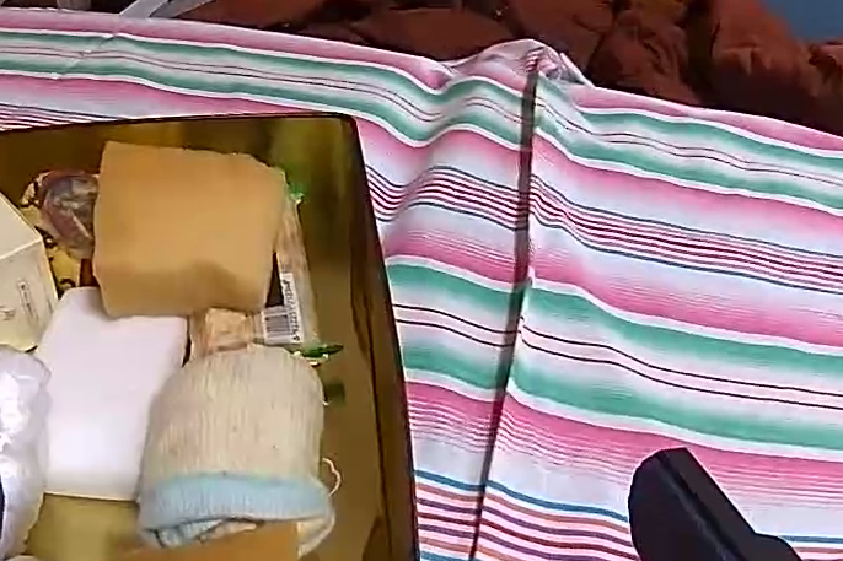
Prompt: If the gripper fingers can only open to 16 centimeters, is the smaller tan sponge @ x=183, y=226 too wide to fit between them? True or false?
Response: false

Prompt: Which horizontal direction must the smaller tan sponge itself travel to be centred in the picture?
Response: right

